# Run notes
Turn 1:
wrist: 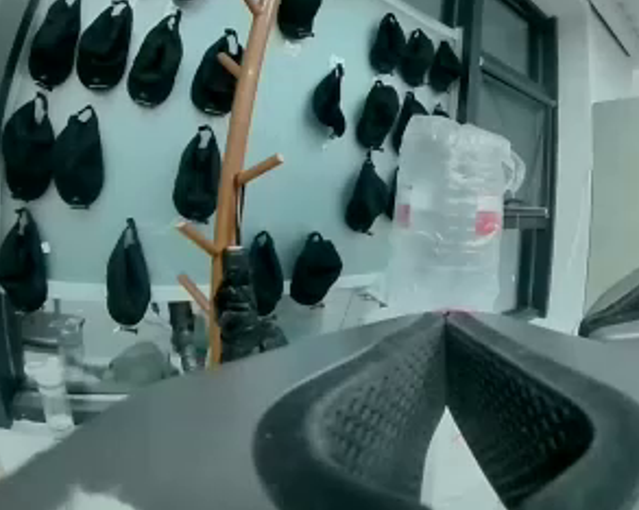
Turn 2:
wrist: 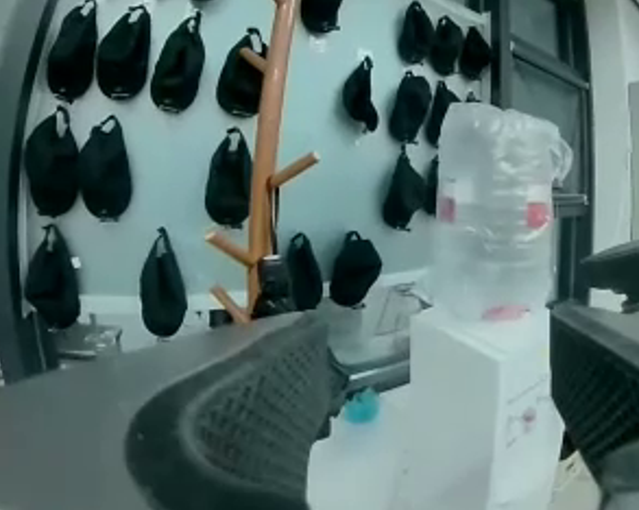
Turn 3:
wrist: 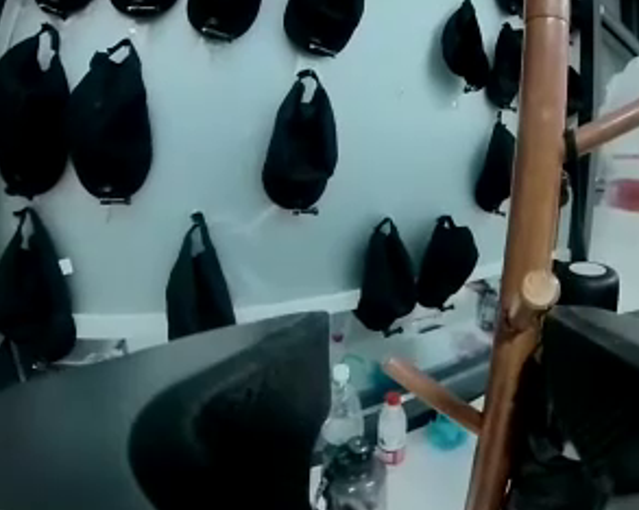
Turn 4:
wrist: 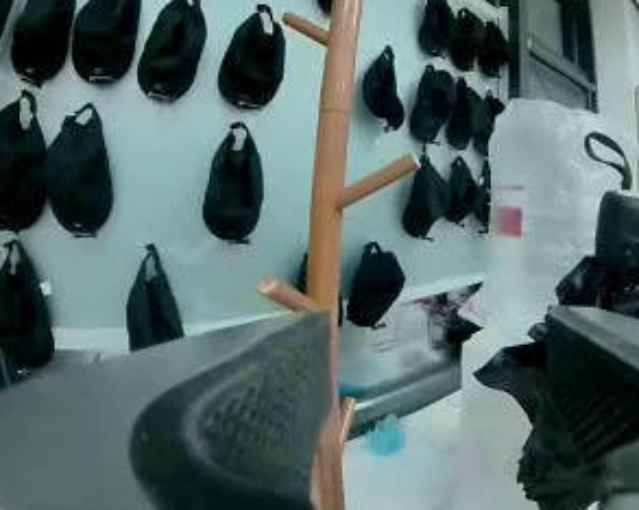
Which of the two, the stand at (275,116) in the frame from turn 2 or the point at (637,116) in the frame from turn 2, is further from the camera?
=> the point at (637,116) in the frame from turn 2
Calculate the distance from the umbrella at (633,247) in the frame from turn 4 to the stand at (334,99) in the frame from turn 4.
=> 29cm
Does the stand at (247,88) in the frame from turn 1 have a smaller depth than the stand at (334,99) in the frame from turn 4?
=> no
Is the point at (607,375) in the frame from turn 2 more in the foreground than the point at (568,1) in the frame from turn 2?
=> yes
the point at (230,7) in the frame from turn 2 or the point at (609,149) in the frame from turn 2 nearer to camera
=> the point at (230,7) in the frame from turn 2
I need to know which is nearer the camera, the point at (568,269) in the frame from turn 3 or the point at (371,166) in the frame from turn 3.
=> the point at (568,269) in the frame from turn 3
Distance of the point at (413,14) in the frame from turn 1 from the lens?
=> 117cm
